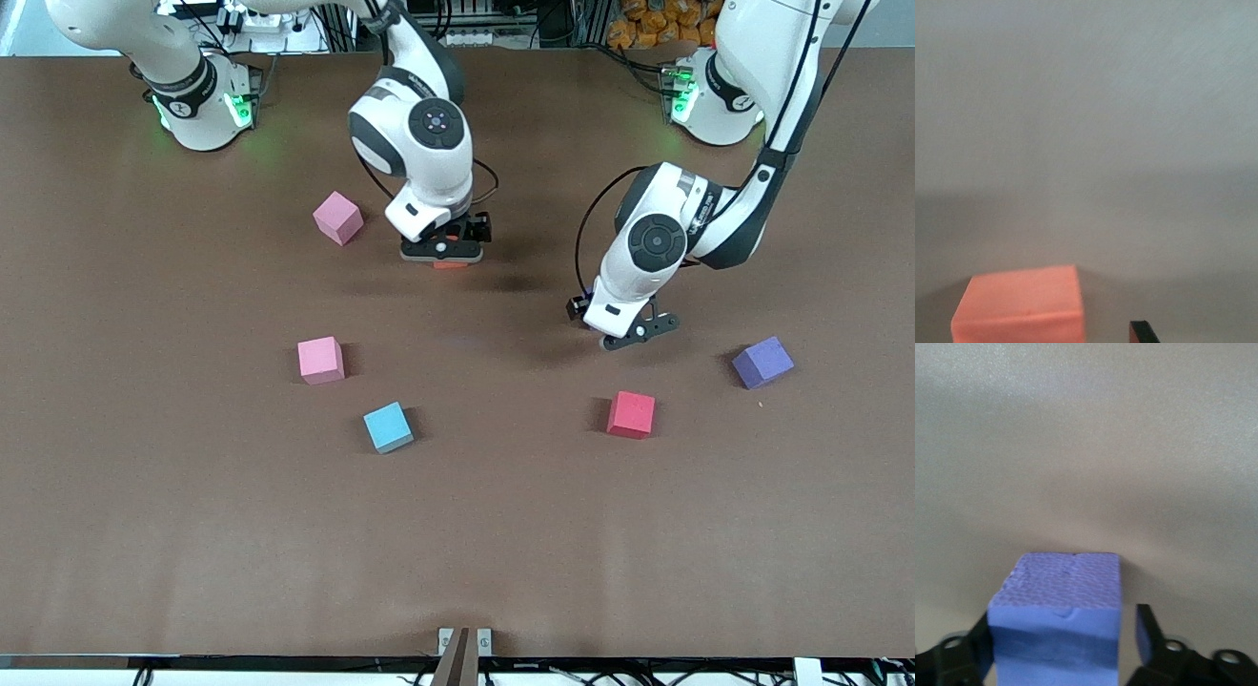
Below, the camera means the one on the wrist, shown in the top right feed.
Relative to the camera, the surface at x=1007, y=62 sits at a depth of 207 millimetres.
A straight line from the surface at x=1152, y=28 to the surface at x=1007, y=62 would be 82 millimetres long.
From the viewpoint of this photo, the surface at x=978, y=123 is 208 millimetres away.
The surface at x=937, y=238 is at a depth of 211 millimetres.
